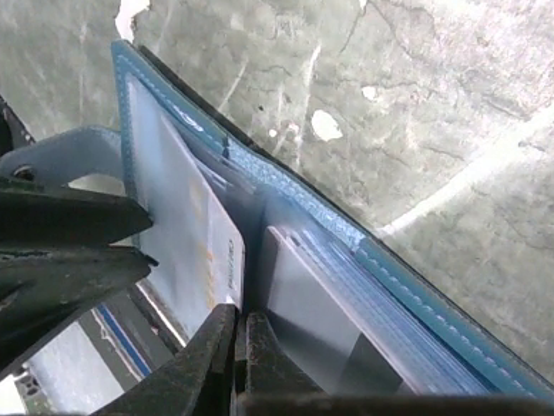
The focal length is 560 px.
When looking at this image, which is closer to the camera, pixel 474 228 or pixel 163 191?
pixel 474 228

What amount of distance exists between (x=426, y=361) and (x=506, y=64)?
6.0 centimetres

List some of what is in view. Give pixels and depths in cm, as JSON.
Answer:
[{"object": "credit card", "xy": [202, 244], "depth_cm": 17.2}, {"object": "card holder", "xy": [423, 294], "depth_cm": 11.2}]

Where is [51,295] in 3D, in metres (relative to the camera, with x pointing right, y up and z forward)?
(-0.073, -0.028, 0.178)

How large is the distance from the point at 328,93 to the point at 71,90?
0.490 ft

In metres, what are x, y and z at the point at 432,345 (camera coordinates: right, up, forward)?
(0.031, -0.028, 0.113)

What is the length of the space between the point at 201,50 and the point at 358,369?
0.090m

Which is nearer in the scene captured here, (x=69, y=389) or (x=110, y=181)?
(x=110, y=181)

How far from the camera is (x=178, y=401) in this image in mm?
80

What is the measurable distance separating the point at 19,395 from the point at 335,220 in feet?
2.441

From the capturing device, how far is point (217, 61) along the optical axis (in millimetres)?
144

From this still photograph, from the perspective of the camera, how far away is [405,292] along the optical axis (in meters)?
0.115

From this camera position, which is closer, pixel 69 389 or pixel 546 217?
pixel 546 217

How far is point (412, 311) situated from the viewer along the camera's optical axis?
0.382ft

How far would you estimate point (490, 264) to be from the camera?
0.327 feet

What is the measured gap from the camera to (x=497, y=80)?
0.087 m

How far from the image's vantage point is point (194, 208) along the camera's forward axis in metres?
0.169

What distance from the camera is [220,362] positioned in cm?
10.0
